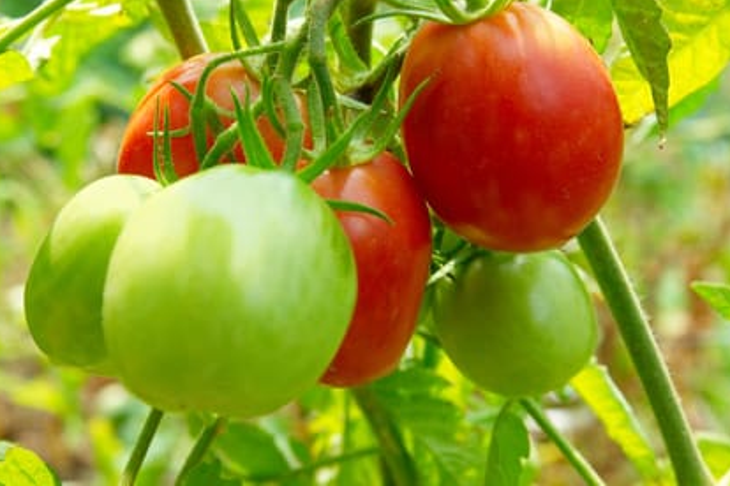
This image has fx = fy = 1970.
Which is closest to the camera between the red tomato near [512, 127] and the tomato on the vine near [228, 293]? the tomato on the vine
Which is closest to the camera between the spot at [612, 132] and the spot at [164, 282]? the spot at [164, 282]
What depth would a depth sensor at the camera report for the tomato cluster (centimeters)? 47.5 centimeters
